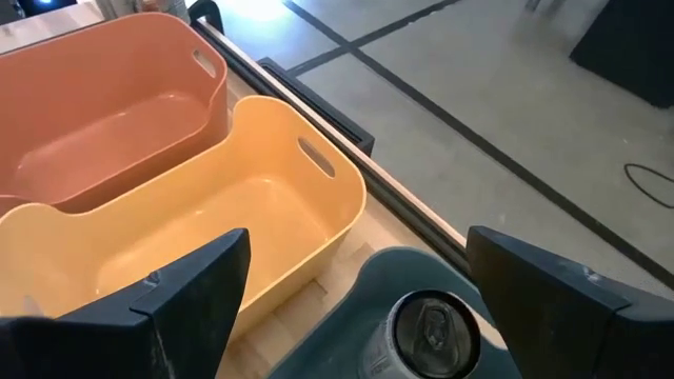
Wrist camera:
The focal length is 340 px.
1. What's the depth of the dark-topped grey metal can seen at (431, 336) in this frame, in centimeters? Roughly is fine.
20 cm
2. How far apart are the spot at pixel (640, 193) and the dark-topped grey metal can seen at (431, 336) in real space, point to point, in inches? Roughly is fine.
75 in
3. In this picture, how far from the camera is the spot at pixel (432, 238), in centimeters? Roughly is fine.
40 cm
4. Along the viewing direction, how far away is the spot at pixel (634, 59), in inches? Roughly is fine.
73 in
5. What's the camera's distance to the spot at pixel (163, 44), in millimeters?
448 mm
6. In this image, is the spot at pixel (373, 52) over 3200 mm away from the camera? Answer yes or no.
no
